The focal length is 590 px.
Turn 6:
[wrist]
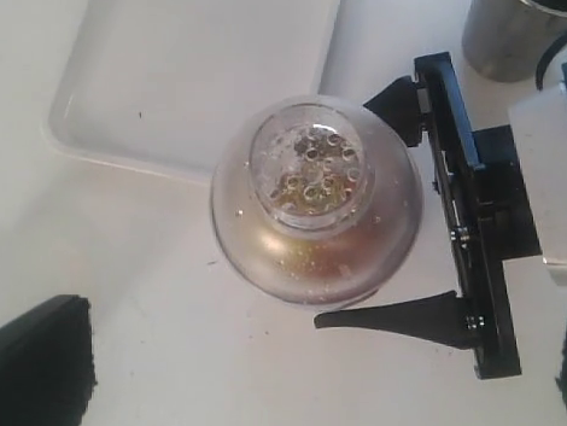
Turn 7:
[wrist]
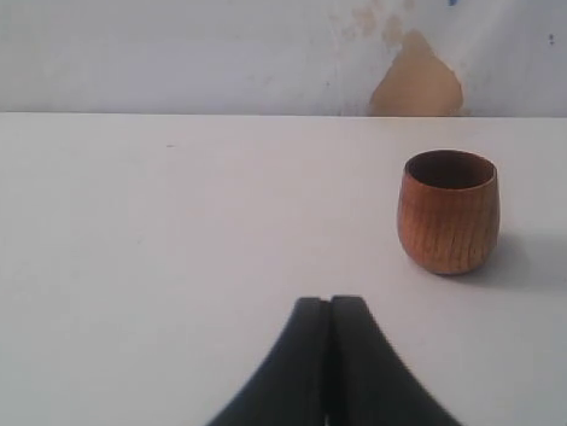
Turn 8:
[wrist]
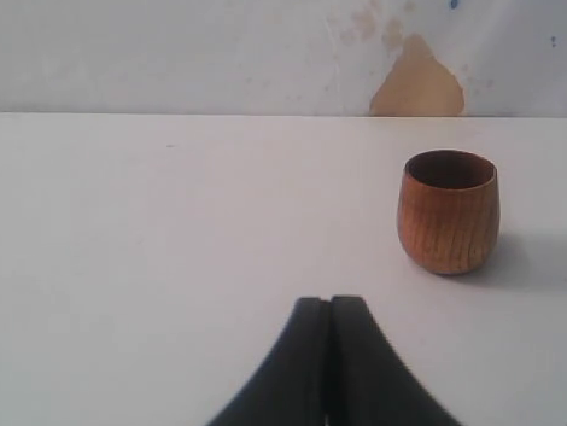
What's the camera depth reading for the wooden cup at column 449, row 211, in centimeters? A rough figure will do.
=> Approx. 41 cm
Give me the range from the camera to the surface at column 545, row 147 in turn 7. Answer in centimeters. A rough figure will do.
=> Approx. 63 cm
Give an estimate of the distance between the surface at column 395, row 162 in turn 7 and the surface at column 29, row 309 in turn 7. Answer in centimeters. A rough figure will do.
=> Approx. 36 cm
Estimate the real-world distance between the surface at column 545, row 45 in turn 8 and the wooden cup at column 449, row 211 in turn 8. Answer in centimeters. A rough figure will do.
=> Approx. 35 cm
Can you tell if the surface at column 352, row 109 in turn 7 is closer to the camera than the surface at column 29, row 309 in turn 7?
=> No
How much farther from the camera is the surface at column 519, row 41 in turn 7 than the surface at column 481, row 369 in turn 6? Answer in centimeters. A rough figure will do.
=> 39 cm
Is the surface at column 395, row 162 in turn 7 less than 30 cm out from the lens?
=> No
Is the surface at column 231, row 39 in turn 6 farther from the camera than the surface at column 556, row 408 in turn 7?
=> Yes
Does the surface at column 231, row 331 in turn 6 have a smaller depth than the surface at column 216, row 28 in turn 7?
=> Yes
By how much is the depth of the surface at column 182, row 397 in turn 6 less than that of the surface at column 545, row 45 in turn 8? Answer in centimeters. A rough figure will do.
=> 25 cm
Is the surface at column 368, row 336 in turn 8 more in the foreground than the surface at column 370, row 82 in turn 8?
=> Yes
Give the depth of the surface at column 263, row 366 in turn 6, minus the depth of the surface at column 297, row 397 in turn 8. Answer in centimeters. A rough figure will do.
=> 32 cm
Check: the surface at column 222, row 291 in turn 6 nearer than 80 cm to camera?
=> Yes
